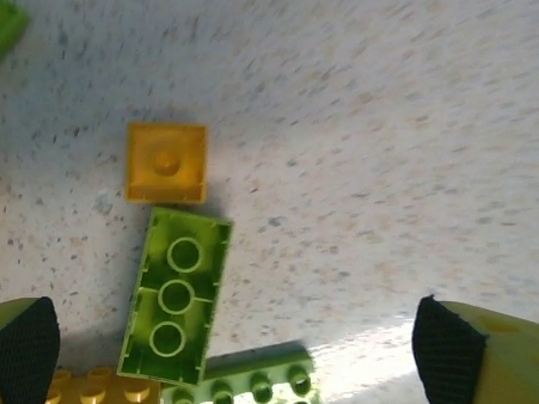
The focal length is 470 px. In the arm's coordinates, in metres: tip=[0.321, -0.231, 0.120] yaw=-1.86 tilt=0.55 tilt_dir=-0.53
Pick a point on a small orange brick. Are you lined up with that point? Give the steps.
Small orange brick: at (166, 161)
Where the gripper would land: (205, 255)
Error right in the image: about -0.015 m
Error up in the image: about 0.036 m
Image right, in the arm's axes = (cos(yaw), sin(yaw)) = (cos(-1.86), sin(-1.86)) = (-0.285, -0.958)
Image up, in the arm's axes = (-sin(yaw), cos(yaw)) = (0.958, -0.285)
Move = error right * image right + error up * image up = -0.015 * (-0.285, -0.958) + 0.036 * (0.958, -0.285) = (0.039, 0.004) m
Goal = tip + move = (0.321, -0.231) + (0.039, 0.004) = (0.360, -0.227) m
Length of the move = sqrt(0.039^2 + 0.004^2) = 0.039 m
Lined up (within 0.02 m)? 0.039 >= 0.02, so no
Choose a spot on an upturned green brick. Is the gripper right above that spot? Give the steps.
Upturned green brick: at (176, 294)
Where the gripper would land: (205, 255)
Error right in the image: about -0.010 m
Error up in the image: about -0.015 m
Image right, in the arm's axes = (cos(yaw), sin(yaw)) = (cos(-1.86), sin(-1.86)) = (-0.285, -0.958)
Image up, in the arm's axes = (-sin(yaw), cos(yaw)) = (0.958, -0.285)
Move = error right * image right + error up * image up = -0.010 * (-0.285, -0.958) + (-0.015) * (0.958, -0.285) = (-0.012, 0.014) m
Goal = tip + move = (0.321, -0.231) + (-0.012, 0.014) = (0.309, -0.217) m
Length of the move = sqrt((-0.012)^2 + 0.014^2) = 0.018 m
Lined up (within 0.02 m)? 0.018 < 0.02, so yes
